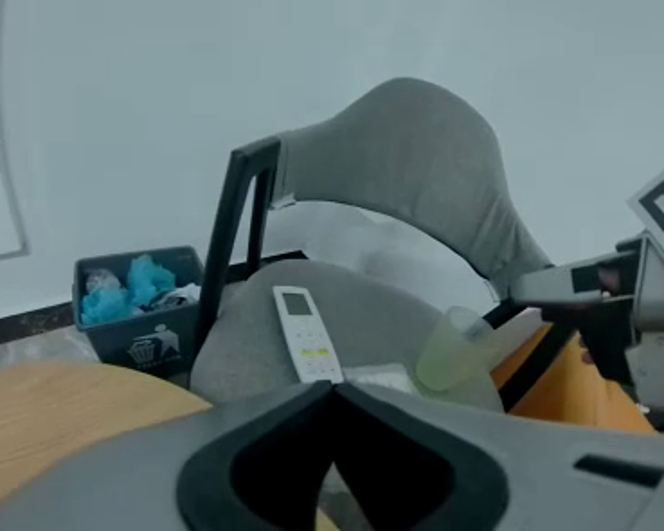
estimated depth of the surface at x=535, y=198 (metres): 0.667
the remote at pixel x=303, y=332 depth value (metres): 0.319
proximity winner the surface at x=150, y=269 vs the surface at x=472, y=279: surface at x=150, y=269
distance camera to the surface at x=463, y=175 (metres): 0.498
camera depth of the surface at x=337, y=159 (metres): 0.452
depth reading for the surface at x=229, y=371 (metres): 0.267
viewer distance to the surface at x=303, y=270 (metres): 0.459
